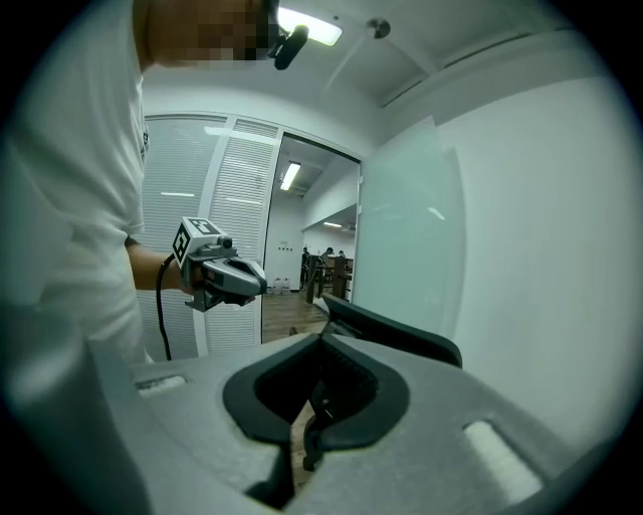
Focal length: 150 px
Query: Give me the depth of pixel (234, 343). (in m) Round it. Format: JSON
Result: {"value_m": 1.13}
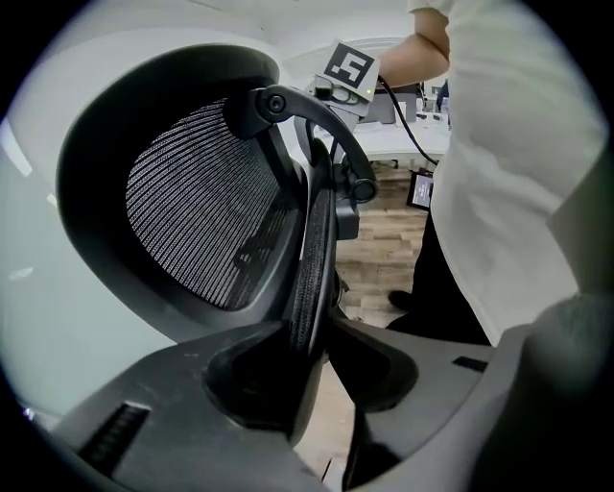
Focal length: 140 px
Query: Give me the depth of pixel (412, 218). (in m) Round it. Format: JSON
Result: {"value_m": 1.40}
